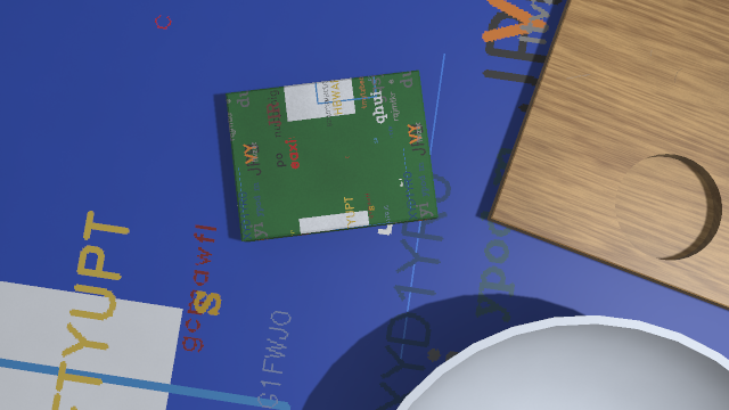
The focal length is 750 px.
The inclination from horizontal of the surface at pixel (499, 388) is 40 degrees.
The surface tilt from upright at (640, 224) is 90 degrees.
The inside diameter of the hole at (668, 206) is 4.3cm.
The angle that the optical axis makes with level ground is 85 degrees.
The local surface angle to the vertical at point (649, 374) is 39 degrees.
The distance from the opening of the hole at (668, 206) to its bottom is 0.7cm.
